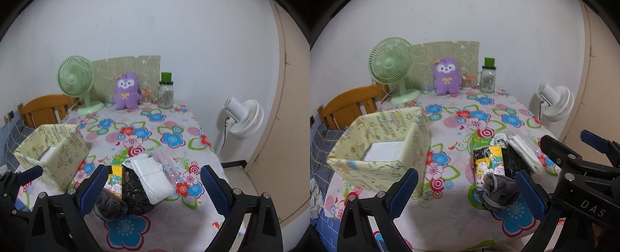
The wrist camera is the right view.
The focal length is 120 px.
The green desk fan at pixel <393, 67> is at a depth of 14 inches.
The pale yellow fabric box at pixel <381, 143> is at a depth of 10 inches.
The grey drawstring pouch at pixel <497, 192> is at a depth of 6 inches.
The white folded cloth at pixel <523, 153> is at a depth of 7 inches.
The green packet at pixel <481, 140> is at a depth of 12 inches.
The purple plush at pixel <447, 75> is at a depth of 20 inches.
